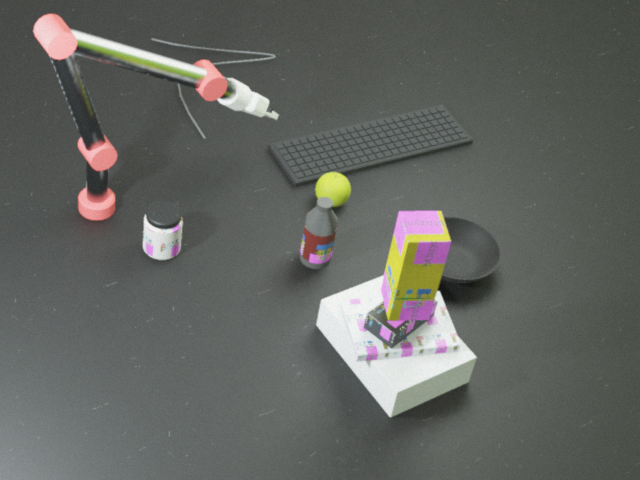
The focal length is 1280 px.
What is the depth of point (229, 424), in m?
2.159
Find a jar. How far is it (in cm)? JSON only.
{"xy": [162, 230], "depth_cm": 235.8}
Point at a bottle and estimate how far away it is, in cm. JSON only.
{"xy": [319, 235], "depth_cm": 238.8}
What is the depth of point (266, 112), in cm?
254.1
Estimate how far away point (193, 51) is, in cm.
289.4
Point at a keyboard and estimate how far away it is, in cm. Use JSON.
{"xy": [369, 144], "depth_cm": 271.3}
